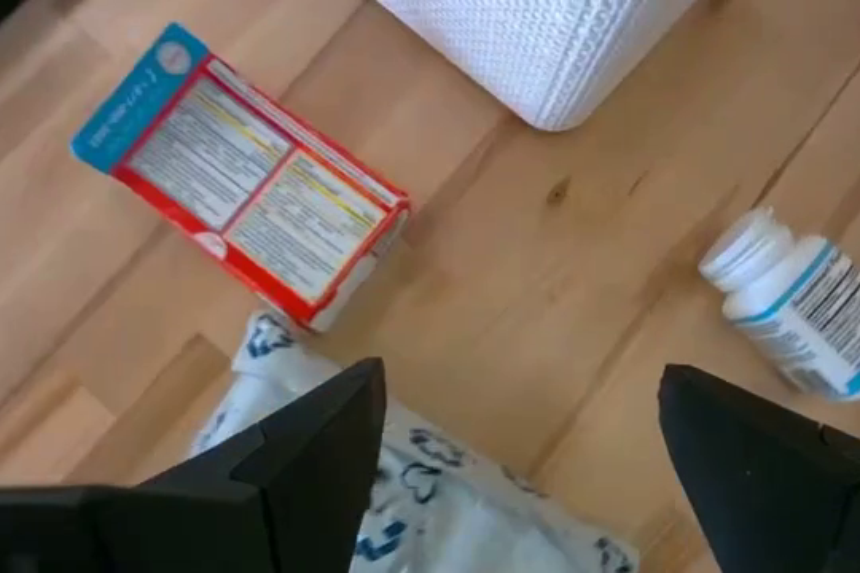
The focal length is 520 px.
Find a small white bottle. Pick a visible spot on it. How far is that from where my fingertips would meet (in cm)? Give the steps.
Where the fingertips would meet: pixel (523, 382), depth ≈ 11.0 cm
Small white bottle: pixel (809, 307), depth ≈ 21.9 cm
Forward = object depth - fingertip depth = 21.9 - 11.0 = 10.9 cm
Right of the fingertips ≈ 13.3 cm
Down from the fingertips ≈ -1.2 cm
Distance = √(forward² + right² + down²) = √(10.9² + 13.3² + (-1.2)²) = 17.2 cm
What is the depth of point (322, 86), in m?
0.269
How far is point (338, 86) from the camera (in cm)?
26.9
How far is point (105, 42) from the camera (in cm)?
26.8
